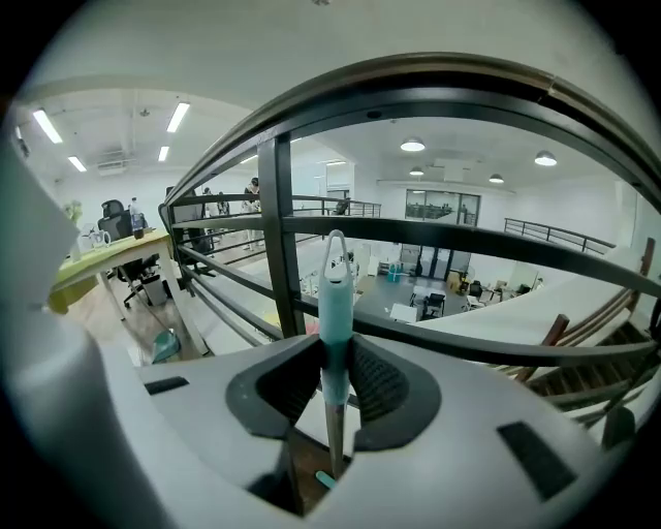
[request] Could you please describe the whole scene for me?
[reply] A gripper with dark, textured pads holds a light teal object with a loop at its top, in front of a dark railing on an upper level. To the left are a table with a yellow-green cover and a black office chair, under bright ceiling lights. Beyond the railing is a lower floor with desks and chairs, and a staircase is on the right.
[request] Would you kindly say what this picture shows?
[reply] It shows a wide-angle view of a gripper holding a light teal item beside a dark railing that overlooks a white-walled office.
[request] Out of the point @ x=333, y=305 and point x=249, y=338, which is closer in? Answer in a sentence.
[reply] It's the point @ x=333, y=305.
[request] Depth of point x=257, y=267 from the viewer in cm? Tell me briefly.
[reply] Looks like 190.0 cm.
[request] How far is point x=382, y=328 from me, looking through this camera in cm? Answer in a sentence.
[reply] Point x=382, y=328 sits about 26.1 cm away.
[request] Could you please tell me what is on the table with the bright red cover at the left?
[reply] The cover is yellow-green, not red; a bottle and mugs are on it.
